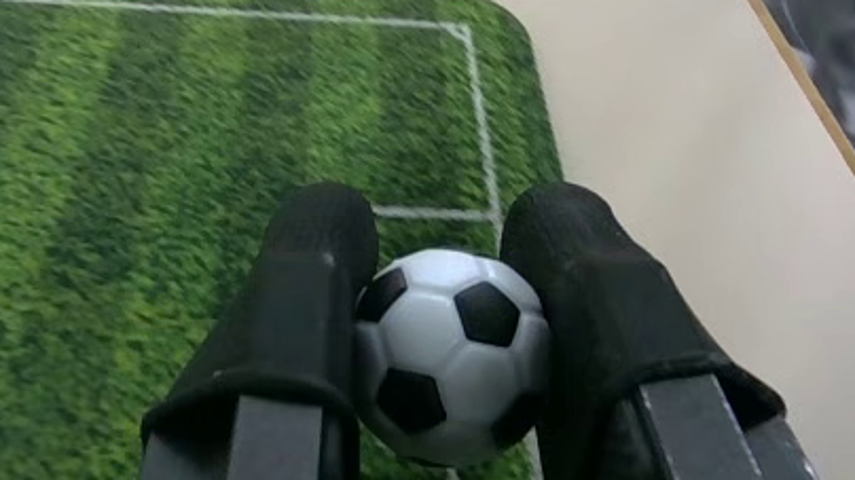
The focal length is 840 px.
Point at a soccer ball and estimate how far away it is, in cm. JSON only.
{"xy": [451, 330], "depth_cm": 7.8}
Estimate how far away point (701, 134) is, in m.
0.15
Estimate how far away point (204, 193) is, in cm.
13.7
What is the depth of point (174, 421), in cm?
6.3
